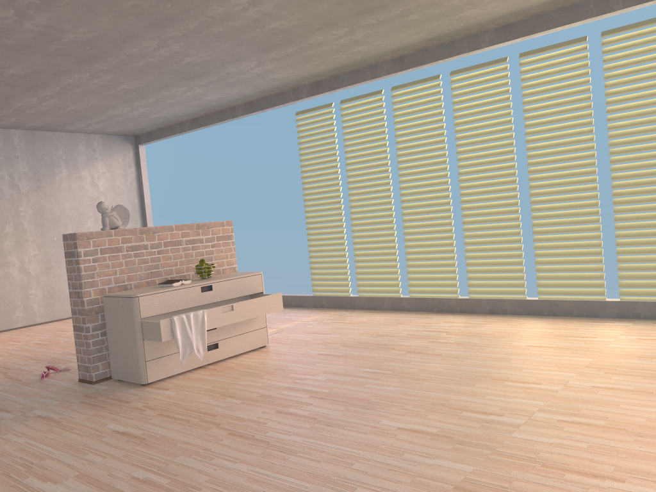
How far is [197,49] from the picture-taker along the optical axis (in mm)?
4642

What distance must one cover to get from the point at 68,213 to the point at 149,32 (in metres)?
4.17

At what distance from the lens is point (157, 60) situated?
485 centimetres

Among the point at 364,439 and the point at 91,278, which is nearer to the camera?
the point at 364,439

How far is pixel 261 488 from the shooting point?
214 cm

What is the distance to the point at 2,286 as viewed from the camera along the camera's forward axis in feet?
22.6

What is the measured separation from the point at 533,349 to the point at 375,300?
2309mm

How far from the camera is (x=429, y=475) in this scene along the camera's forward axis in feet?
6.95

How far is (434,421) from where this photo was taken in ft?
8.70

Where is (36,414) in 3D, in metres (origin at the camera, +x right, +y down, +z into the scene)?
(-1.72, 1.00, 3.35)

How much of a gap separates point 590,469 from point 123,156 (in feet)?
25.0

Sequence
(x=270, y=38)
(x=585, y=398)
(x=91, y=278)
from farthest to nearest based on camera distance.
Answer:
1. (x=270, y=38)
2. (x=91, y=278)
3. (x=585, y=398)

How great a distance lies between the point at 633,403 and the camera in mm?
2634

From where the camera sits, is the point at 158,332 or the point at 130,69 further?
the point at 130,69

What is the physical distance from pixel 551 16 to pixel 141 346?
157 inches

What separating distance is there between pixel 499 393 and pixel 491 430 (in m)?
0.51

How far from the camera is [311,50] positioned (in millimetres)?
4985

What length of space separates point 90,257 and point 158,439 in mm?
1696

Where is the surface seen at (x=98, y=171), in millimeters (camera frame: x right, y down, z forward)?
(-3200, -1040, 7916)

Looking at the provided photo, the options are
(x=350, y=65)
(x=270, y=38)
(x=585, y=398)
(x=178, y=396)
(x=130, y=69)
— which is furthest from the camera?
(x=350, y=65)

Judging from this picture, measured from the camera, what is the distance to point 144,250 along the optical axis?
429 cm

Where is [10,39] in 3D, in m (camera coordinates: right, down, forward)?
(-2.26, -1.47, 4.04)

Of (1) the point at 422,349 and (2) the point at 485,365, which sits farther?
(1) the point at 422,349
